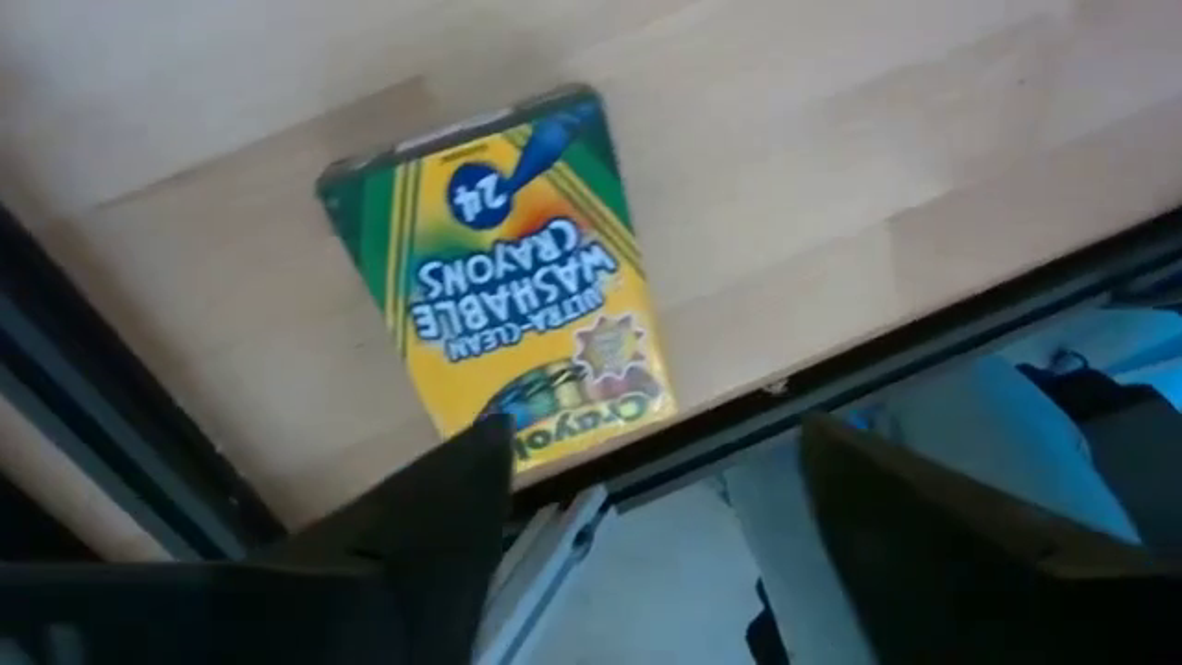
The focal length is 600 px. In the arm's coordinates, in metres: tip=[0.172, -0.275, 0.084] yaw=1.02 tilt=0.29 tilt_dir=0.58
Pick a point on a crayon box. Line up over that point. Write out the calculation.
Crayon box: pixel (508, 278)
Going straight down, the gripper lands at: (570, 303)
Gap right in the picture: about -0.017 m
Gap up in the picture: about 0.008 m
Picture right, in the arm's axes = (cos(yaw), sin(yaw)) = (cos(1.02), sin(1.02)) = (0.523, 0.852)
Picture up, in the arm's axes = (-sin(yaw), cos(yaw)) = (-0.852, 0.523)
Move = gap right * picture right + gap up * picture up = -0.017 * (0.523, 0.852) + 0.008 * (-0.852, 0.523) = (-0.016, -0.010) m
New position = tip + move = (0.172, -0.275) + (-0.016, -0.010) = (0.156, -0.285) m
Distance to move = sqrt((-0.016)^2 + (-0.010)^2) = 0.019 m
Lined up before the move (within 0.02 m)? 0.019 < 0.02, so yes
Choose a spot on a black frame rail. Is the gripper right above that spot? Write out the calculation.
Black frame rail: pixel (111, 425)
Going straight down, the gripper lands at: (570, 303)
Gap right in the picture: about -0.132 m
Gap up in the picture: about -0.032 m
Picture right, in the arm's axes = (cos(yaw), sin(yaw)) = (cos(1.02), sin(1.02)) = (0.523, 0.852)
Picture up, in the arm's axes = (-sin(yaw), cos(yaw)) = (-0.852, 0.523)
Move = gap right * picture right + gap up * picture up = -0.132 * (0.523, 0.852) + (-0.032) * (-0.852, 0.523) = (-0.042, -0.129) m
New position = tip + move = (0.172, -0.275) + (-0.042, -0.129) = (0.130, -0.404) m
Distance to move = sqrt((-0.042)^2 + (-0.129)^2) = 0.136 m
Lined up (within 0.02 m)? 0.136 >= 0.02, so no
